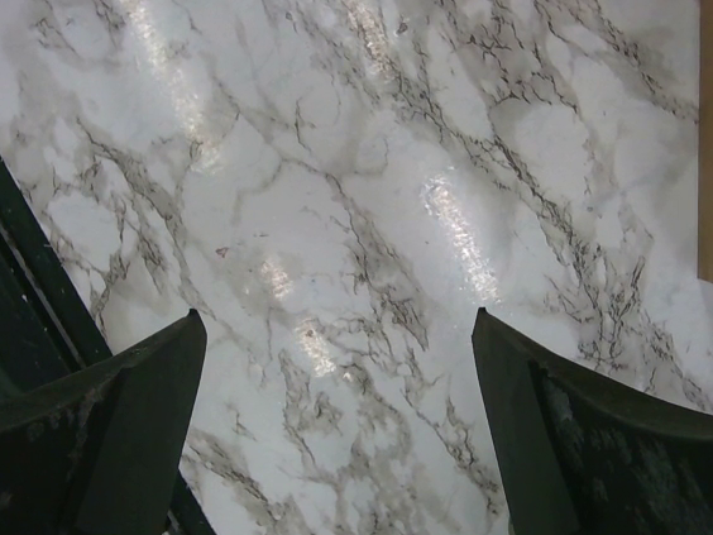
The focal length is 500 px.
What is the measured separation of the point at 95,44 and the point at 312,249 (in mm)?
190

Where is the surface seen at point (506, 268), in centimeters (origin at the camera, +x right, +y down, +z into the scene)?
(10.0, 0.1, 33.0)

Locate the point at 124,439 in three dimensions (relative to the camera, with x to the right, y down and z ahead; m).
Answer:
(-0.046, 0.034, 0.099)

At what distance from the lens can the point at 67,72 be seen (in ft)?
1.035

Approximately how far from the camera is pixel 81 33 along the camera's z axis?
1.017 feet

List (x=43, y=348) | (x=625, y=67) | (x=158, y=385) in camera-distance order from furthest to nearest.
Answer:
1. (x=43, y=348)
2. (x=625, y=67)
3. (x=158, y=385)

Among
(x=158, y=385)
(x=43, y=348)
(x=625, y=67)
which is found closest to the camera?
(x=158, y=385)

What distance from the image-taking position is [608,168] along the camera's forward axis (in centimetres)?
31.3

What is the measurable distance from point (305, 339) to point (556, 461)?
269mm

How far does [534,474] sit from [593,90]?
0.277 meters

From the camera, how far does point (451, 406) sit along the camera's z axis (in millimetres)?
353

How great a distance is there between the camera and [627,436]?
0.066 metres

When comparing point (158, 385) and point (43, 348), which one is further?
point (43, 348)

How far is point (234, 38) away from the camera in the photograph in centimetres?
30.7

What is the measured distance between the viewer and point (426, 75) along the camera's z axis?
0.306 meters

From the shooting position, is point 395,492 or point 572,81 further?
point 395,492

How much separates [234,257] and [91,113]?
13.1cm

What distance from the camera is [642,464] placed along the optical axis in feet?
0.204

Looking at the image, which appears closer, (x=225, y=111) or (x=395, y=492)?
(x=225, y=111)

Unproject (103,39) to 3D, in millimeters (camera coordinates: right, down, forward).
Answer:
(-161, -144, 310)

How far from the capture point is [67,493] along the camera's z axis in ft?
0.261

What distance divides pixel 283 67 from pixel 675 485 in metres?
0.305

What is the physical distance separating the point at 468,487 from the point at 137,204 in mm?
310
